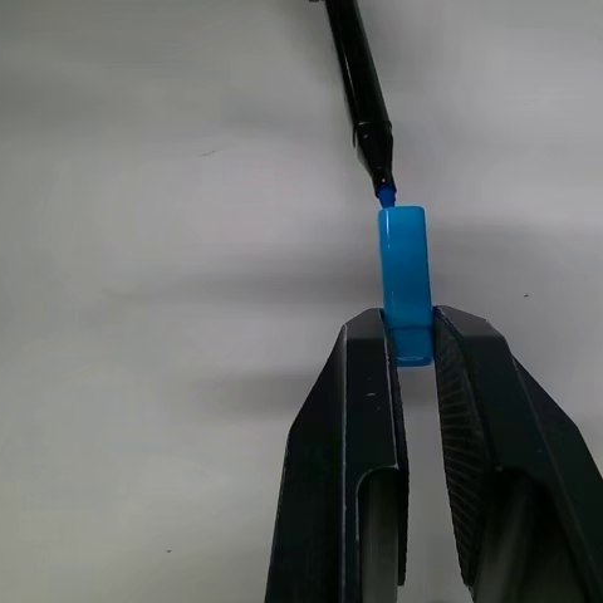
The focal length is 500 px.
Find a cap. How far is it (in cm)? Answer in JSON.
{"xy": [401, 280], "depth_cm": 10.0}
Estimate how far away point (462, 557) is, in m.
0.073
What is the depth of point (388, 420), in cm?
6.5
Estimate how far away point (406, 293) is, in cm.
10.0
